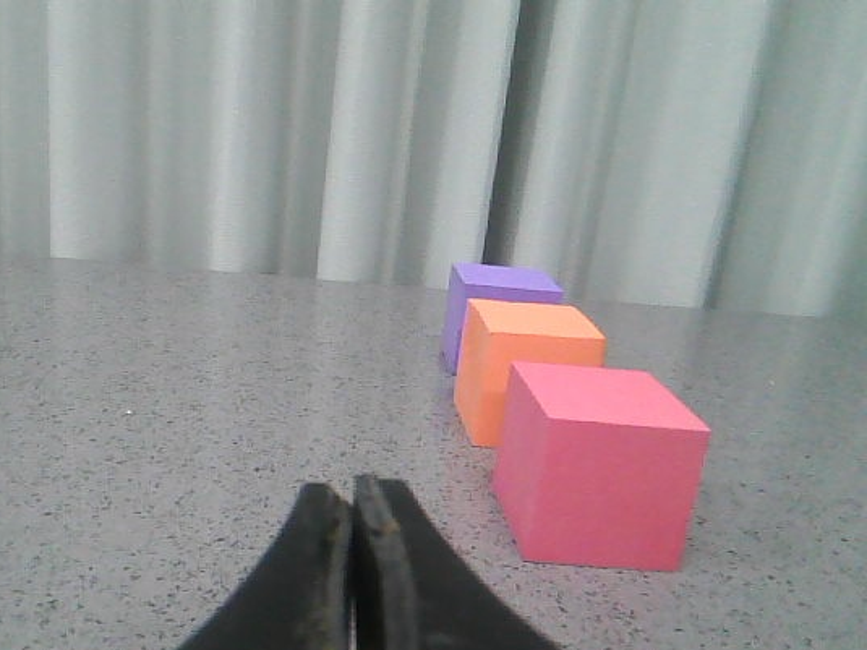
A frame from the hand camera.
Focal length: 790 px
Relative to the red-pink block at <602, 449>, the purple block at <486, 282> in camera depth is farther.
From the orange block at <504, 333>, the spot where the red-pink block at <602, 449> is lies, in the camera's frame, 1.7 centimeters right, 4.5 centimeters down and 9.2 centimeters back.
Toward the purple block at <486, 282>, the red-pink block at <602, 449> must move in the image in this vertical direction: up.
